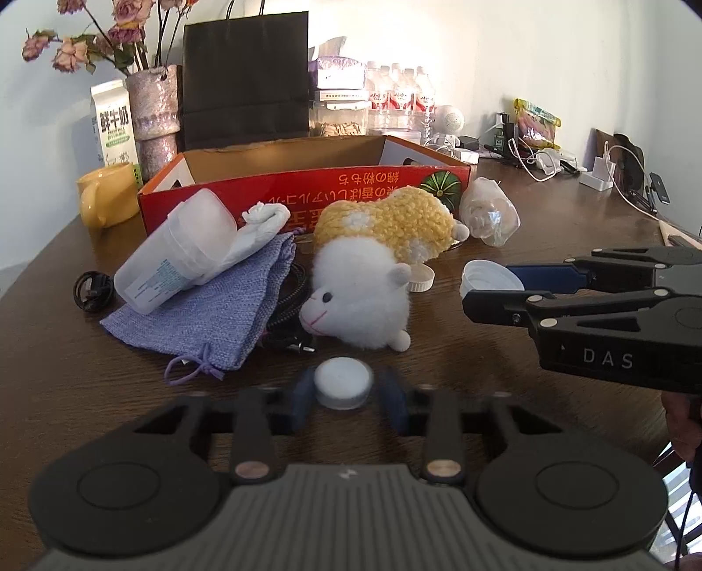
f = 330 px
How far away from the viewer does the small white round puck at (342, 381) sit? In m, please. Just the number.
0.158
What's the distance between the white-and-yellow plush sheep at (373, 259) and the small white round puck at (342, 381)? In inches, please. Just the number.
2.8
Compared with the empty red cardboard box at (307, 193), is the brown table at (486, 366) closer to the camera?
yep
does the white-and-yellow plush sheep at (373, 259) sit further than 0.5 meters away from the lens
nope
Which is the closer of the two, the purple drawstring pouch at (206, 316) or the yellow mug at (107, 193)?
purple drawstring pouch
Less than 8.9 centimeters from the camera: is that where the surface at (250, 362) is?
nope
